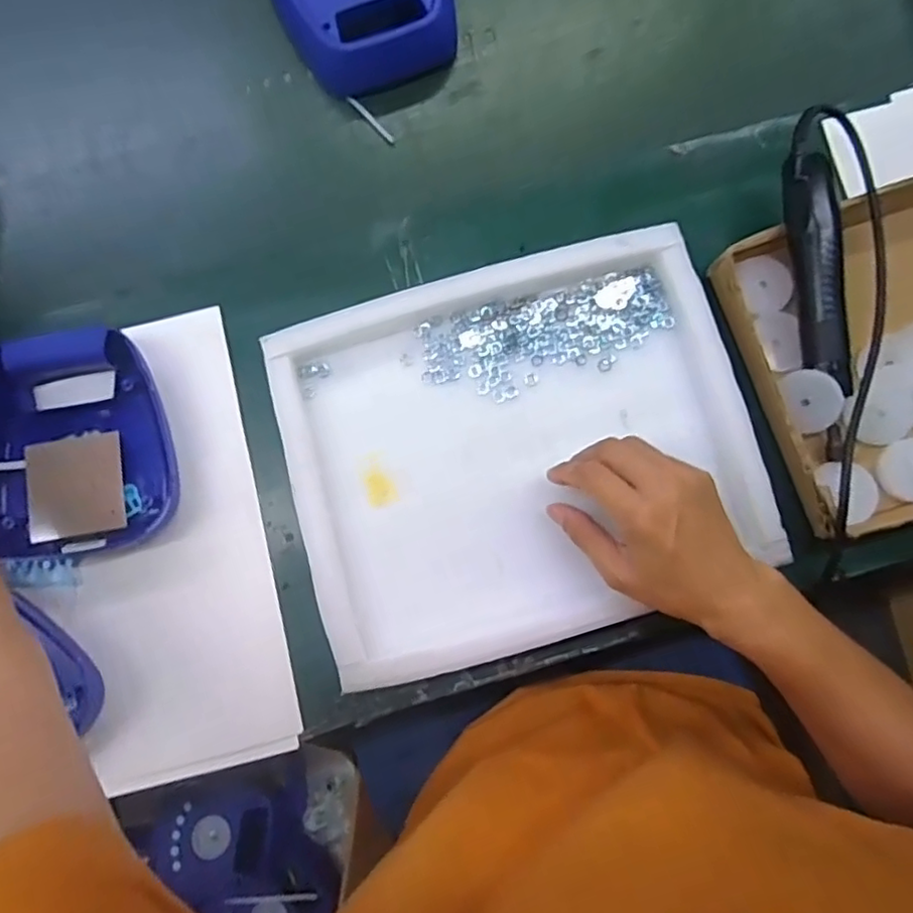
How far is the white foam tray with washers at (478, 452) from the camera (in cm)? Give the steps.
Edges: (299, 529), (743, 398)
Physical size across the line of sight ≈ 37.1 cm
Size in the image = √((743 − 299)² + (529 − 398)²) = 463 px
Focal length ≈ 630 px
Depth = focal length × physical size / size in the image = 630 × 37.1 / 463 = 50.5 cm
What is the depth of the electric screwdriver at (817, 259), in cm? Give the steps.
Edges: (818, 152), (846, 396)
Physical size across the line of sight ≈ 20.0 cm
Size in the image = √((846 − 818)² + (396 − 152)²) = 246 px
Depth = focal length × physical size / size in the image = 630 × 20.0 / 246 = 51.2 cm
